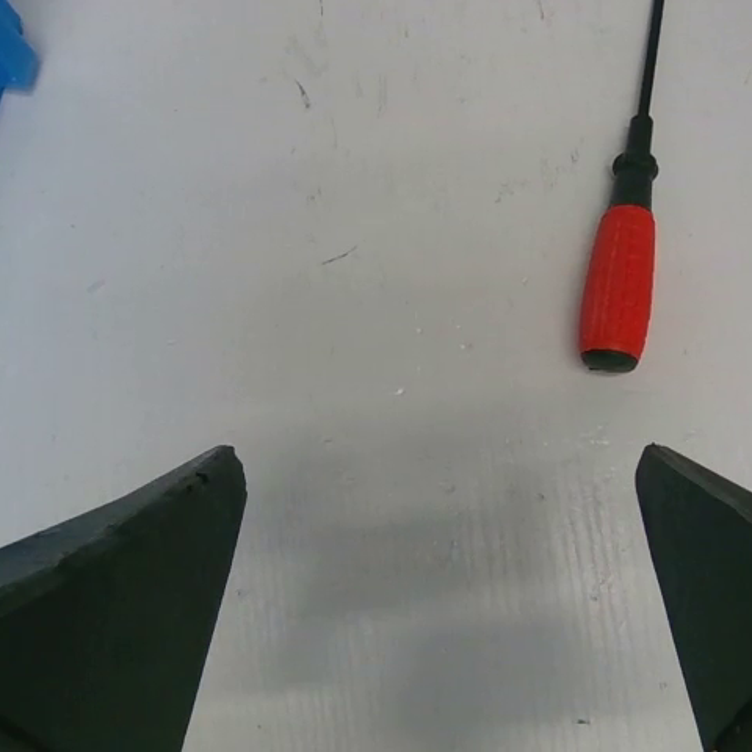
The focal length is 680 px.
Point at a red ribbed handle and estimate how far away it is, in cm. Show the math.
Position in the image: (621, 274)
Endpoints: (610, 371), (626, 206)
Span in pixels = √((626 - 610)² + (371 - 206)²) = 166 px
Real span ≈ 5.7 cm
Depth = focal length × real span / span in pixels = 680 × 5.7 / 166 = 23.3 cm
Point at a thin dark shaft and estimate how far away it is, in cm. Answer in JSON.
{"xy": [649, 86], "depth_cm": 25.7}
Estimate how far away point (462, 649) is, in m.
0.213
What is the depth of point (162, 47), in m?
0.259
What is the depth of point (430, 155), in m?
0.251
